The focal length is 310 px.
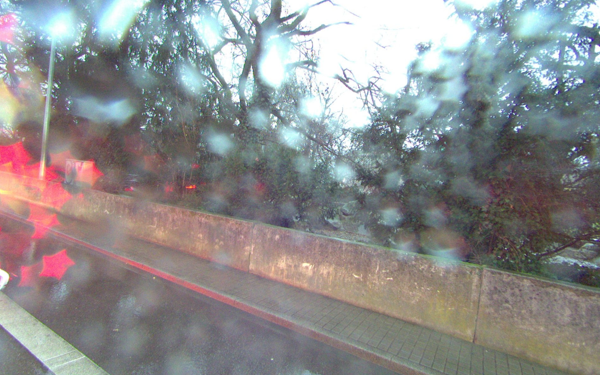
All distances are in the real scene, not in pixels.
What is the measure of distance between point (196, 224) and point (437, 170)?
4.53m

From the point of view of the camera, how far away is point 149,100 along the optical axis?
8.47 metres

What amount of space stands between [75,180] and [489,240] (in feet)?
39.5

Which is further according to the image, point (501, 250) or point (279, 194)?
point (279, 194)

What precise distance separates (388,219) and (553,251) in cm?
245

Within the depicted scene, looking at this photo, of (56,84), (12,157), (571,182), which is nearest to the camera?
(571,182)

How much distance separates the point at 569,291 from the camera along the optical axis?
14.3 ft

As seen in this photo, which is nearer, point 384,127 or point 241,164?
point 384,127

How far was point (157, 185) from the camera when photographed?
863cm

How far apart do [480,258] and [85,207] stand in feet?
29.3

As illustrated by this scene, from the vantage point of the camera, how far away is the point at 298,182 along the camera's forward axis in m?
6.05

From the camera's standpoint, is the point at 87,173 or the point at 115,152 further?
the point at 87,173

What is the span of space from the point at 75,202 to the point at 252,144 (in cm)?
493

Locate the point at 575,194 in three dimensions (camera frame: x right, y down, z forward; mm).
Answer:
(4178, 103, 4691)

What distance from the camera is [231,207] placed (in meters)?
7.09

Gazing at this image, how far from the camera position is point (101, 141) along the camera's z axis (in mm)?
9680

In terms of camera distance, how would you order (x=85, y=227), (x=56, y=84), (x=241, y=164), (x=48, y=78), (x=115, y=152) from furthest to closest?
(x=56, y=84) → (x=48, y=78) → (x=115, y=152) → (x=85, y=227) → (x=241, y=164)

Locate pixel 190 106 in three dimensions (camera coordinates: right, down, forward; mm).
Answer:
(-3280, -2342, 9417)

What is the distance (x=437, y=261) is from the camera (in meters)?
5.38

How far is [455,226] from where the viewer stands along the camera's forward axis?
5.24 m

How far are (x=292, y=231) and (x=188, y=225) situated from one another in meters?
2.04

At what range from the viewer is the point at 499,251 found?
5096 millimetres

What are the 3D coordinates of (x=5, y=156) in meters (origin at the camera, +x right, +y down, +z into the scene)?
(-14.27, -1.45, 15.14)
